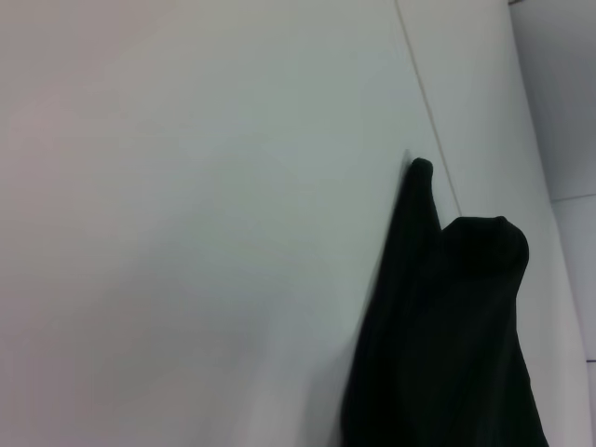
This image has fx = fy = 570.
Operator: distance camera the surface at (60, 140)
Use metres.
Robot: It's 0.118 metres away.
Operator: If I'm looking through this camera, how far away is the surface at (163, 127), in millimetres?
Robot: Somewhere near 146 millimetres.
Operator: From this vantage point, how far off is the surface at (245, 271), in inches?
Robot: Close to 6.6 inches.
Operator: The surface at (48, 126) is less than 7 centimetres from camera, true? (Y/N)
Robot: N
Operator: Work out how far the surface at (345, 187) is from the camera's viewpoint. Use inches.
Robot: I'd say 9.5 inches.
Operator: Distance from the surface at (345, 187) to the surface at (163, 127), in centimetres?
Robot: ~11.2 centimetres
